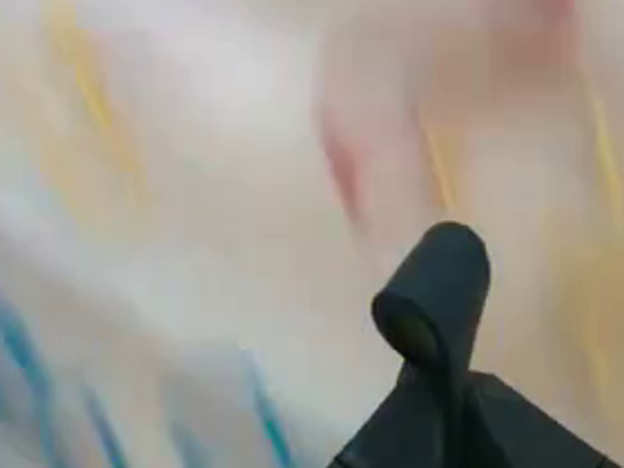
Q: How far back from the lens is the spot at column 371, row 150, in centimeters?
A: 19.6 cm.
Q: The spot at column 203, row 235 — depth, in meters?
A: 0.225 m.
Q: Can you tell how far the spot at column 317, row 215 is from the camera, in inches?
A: 8.0 in.
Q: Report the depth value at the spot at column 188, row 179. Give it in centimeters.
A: 22.9 cm.
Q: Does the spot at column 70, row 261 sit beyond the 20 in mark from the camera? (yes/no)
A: No.
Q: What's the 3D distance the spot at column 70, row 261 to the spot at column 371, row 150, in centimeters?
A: 11.7 cm.
